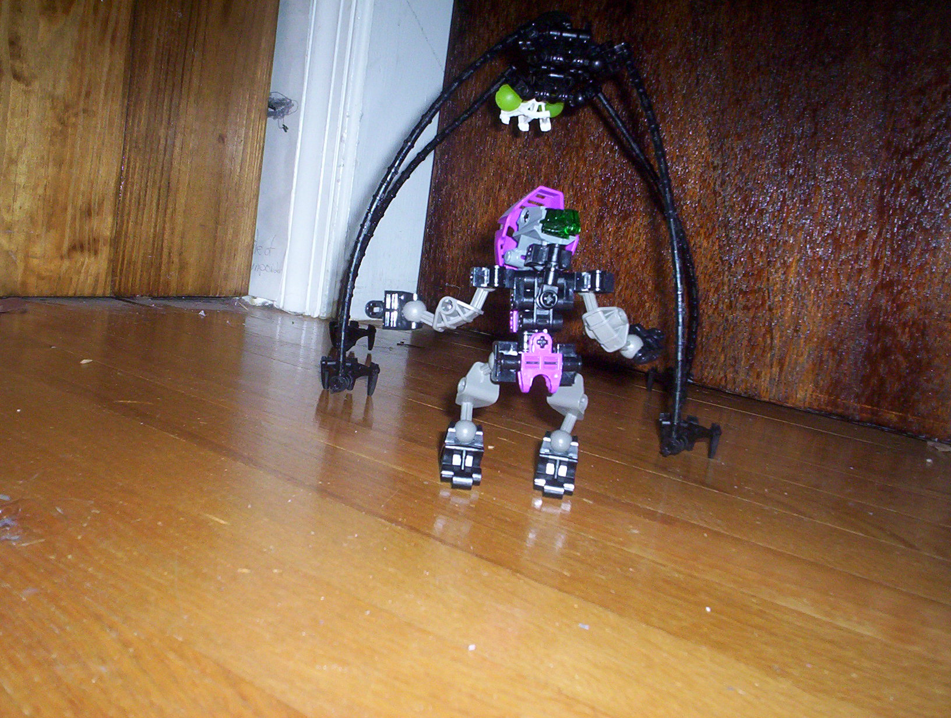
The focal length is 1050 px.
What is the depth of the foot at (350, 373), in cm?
62.0
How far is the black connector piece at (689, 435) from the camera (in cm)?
58.3
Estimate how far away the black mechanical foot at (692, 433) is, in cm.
58.3
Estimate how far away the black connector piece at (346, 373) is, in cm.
62.0
